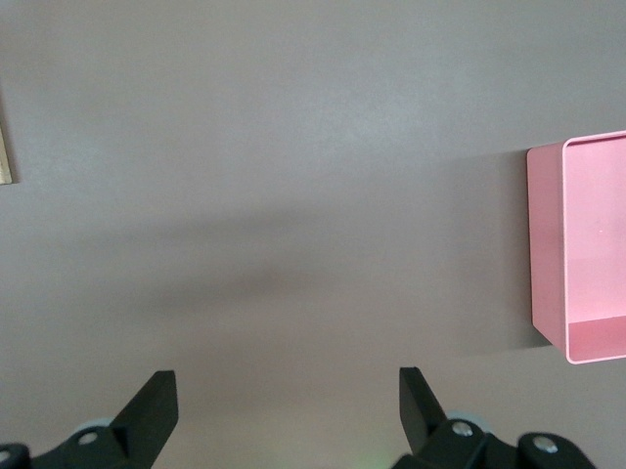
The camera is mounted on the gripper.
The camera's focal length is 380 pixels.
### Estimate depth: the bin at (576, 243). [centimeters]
I'd say 61.2 cm.

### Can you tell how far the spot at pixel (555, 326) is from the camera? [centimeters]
That's 57.5 cm.

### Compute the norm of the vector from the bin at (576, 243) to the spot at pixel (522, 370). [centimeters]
Just about 23.8 cm.

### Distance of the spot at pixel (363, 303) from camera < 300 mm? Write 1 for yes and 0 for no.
0

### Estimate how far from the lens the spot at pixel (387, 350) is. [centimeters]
64.9 cm.

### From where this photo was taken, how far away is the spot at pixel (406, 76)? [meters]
I'd say 0.571 m.

